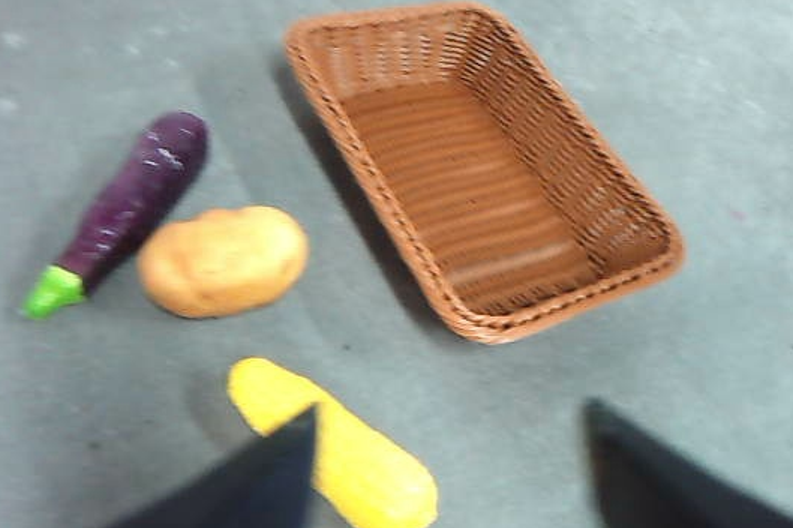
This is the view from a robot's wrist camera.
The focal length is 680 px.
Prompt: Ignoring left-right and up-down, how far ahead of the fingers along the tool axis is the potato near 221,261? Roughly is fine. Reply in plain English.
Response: Depth-wise, along the approach, the potato near 221,261 lies in front of the fingers by 25 centimeters.

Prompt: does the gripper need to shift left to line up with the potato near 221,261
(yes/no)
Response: Yes

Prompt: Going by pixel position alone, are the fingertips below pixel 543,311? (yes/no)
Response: Yes.

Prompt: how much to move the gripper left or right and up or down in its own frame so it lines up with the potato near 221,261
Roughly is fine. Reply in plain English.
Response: Aligning the claw with the potato near 221,261 in the gripper frame takes 13 centimeters left and 5 centimeters down.

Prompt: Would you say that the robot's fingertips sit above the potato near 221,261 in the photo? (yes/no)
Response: No.

